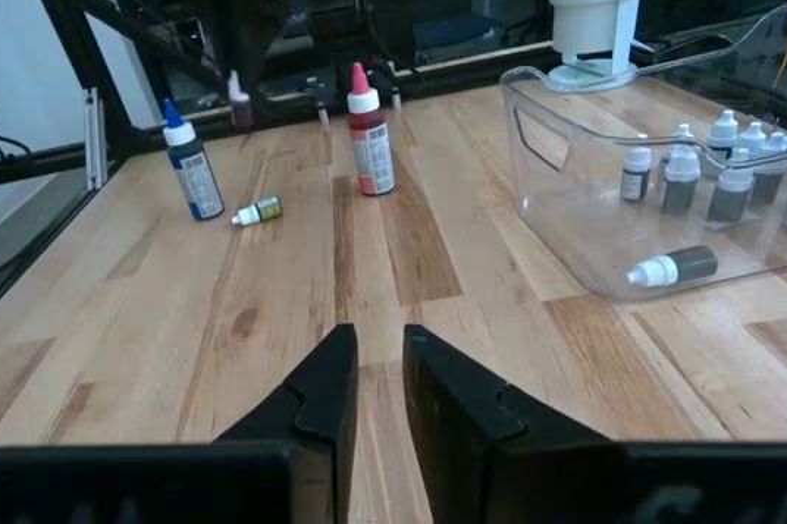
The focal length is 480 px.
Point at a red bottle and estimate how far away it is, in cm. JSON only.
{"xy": [370, 137], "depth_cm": 43.5}
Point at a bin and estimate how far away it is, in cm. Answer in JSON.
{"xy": [595, 216], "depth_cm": 30.0}
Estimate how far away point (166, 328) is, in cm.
35.3
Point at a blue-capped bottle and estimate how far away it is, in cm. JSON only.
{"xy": [194, 170], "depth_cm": 46.7}
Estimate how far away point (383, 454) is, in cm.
23.3
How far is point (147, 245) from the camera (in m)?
0.476
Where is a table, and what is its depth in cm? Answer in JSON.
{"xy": [303, 306], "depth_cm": 34.3}
